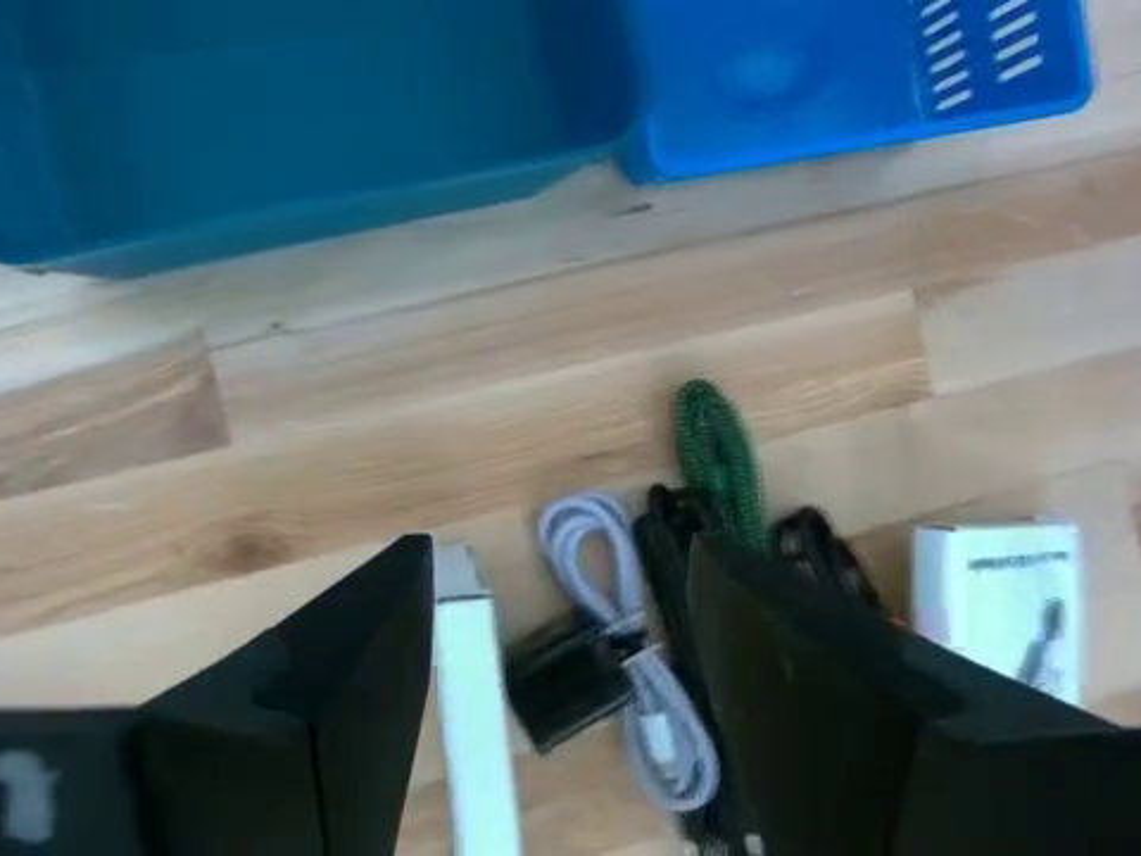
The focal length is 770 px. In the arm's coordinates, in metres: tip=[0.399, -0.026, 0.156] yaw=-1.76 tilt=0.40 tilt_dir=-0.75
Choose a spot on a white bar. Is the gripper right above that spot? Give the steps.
White bar: at (471, 676)
Where the gripper would land: (427, 485)
Gap right in the picture: about 0.000 m
Gap up in the picture: about -0.041 m
Picture right, in the arm's axes = (cos(yaw), sin(yaw)) = (cos(-1.76), sin(-1.76)) = (-0.188, -0.982)
Picture up, in the arm's axes = (-sin(yaw), cos(yaw)) = (0.982, -0.188)
Move = gap right * picture right + gap up * picture up = 0.000 * (-0.188, -0.982) + (-0.041) * (0.982, -0.188) = (-0.040, 0.008) m
Target = tip + move = (0.399, -0.026) + (-0.040, 0.008) = (0.359, -0.018) m
Distance to move = sqrt((-0.040)^2 + 0.008^2) = 0.041 m
Lined up (within 0.02 m)? 0.041 >= 0.02, so no
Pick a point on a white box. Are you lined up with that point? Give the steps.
White box: at (999, 605)
Where the gripper would land: (427, 485)
Gap right in the picture: about 0.198 m
Gap up in the picture: about -0.043 m
Picture right, in the arm's axes = (cos(yaw), sin(yaw)) = (cos(-1.76), sin(-1.76)) = (-0.188, -0.982)
Picture up, in the arm's axes = (-sin(yaw), cos(yaw)) = (0.982, -0.188)
Move = gap right * picture right + gap up * picture up = 0.198 * (-0.188, -0.982) + (-0.043) * (0.982, -0.188) = (-0.079, -0.186) m
Target = tip + move = (0.399, -0.026) + (-0.079, -0.186) = (0.320, -0.212) m
Distance to move = sqrt((-0.079)^2 + (-0.186)^2) = 0.202 m
Lined up (within 0.02 m)? 0.202 >= 0.02, so no
